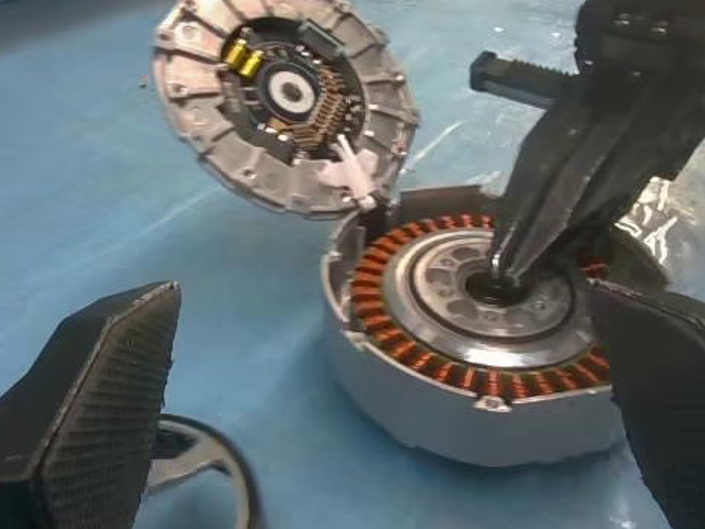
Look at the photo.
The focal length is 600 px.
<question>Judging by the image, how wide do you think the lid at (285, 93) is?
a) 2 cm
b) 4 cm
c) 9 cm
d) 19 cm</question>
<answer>c</answer>
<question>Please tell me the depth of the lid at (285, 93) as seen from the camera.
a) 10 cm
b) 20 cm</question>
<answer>b</answer>
